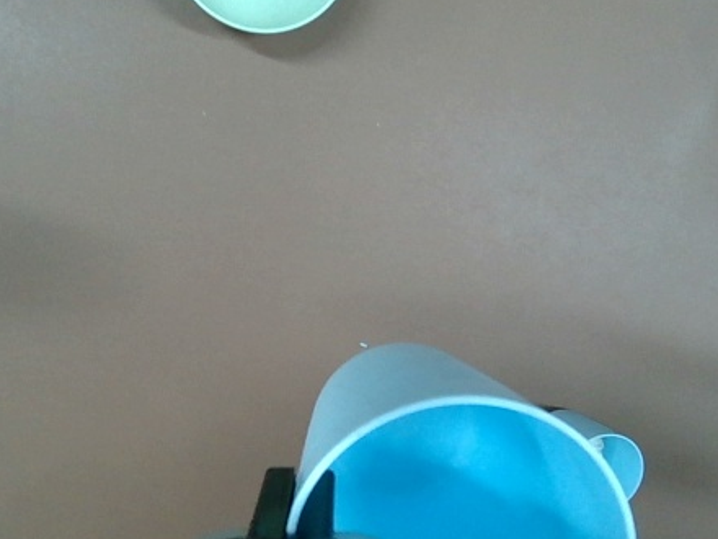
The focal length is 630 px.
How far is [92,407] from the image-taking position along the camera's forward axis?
1.772 ft

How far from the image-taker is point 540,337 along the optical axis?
23.90 inches

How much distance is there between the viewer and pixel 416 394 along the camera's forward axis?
0.137 metres

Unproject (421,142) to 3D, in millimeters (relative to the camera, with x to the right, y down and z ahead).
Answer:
(54, -109, 552)

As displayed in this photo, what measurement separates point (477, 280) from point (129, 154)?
12.63 inches

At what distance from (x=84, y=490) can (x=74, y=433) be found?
5.6cm

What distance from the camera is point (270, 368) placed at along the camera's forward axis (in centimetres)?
56.3

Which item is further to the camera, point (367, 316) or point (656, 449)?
point (656, 449)

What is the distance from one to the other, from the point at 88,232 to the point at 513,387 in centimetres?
41.0

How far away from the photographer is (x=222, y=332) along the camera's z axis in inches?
21.63

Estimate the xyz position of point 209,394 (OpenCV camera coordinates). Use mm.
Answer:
(-133, 112, 557)

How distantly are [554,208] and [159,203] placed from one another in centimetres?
35.0

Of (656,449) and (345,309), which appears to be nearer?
(345,309)

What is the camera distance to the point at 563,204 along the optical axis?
0.587 m

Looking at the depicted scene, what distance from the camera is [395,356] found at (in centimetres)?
19.8

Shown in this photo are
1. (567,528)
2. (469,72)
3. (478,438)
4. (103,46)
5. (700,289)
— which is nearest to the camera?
(567,528)

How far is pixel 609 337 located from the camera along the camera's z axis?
62.1 cm

